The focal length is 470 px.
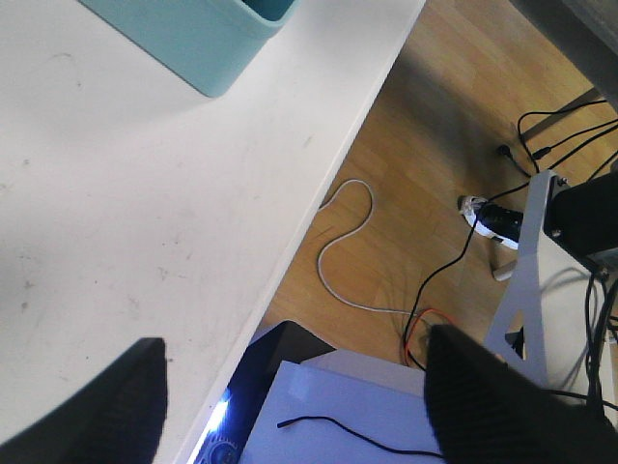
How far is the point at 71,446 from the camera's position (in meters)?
0.07

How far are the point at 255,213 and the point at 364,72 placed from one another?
19.0cm

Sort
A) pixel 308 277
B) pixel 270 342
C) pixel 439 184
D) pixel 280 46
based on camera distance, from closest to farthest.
1. pixel 280 46
2. pixel 270 342
3. pixel 308 277
4. pixel 439 184

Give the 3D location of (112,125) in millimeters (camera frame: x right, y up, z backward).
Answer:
(-131, 57, -317)

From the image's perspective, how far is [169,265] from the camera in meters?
0.31

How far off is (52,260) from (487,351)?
25.7cm

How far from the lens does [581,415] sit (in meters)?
0.08

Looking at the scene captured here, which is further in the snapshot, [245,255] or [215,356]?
[245,255]

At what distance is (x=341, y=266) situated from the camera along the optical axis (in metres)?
1.20

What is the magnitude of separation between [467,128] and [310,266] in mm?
791

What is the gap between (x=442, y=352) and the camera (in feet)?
0.35

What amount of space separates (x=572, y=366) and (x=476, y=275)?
1.02 m

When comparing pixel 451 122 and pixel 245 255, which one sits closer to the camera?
pixel 245 255

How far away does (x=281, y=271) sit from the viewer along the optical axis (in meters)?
0.35

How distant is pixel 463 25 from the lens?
1725mm

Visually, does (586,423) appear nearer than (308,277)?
Yes

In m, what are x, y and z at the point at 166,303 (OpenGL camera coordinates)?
(-0.090, -0.059, -0.301)

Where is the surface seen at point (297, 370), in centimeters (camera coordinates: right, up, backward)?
(-2.0, -27.5, -81.7)

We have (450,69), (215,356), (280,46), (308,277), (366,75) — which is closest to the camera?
(215,356)

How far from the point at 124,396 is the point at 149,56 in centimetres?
31.2

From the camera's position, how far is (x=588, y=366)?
43.1 cm

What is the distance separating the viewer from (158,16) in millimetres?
309

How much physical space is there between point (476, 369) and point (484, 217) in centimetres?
143.3
